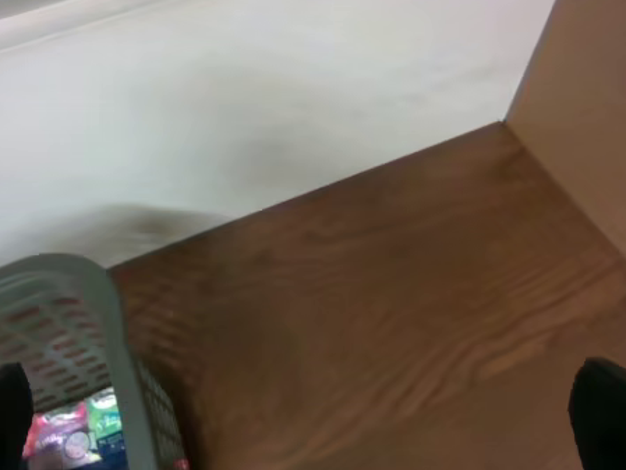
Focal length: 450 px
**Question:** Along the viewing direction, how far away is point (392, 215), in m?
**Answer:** 0.688 m

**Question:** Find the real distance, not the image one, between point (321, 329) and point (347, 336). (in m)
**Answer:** 0.036 m

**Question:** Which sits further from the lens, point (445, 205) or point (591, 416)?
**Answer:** point (445, 205)

